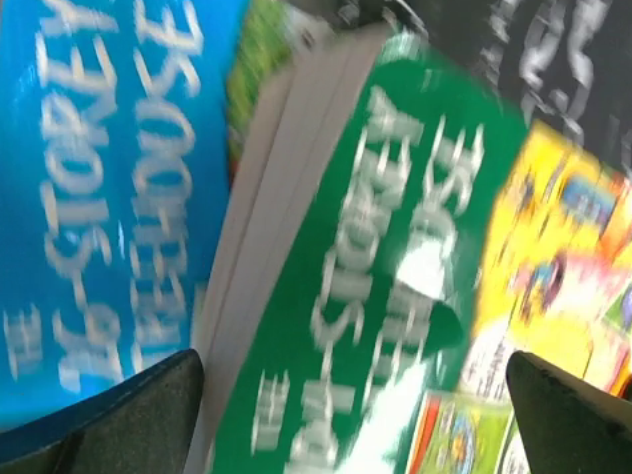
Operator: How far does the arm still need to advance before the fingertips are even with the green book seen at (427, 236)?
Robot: 2.6 cm.
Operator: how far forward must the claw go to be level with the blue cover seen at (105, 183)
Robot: 2.2 cm.
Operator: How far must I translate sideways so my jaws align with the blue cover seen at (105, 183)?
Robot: Left: 6.4 cm.
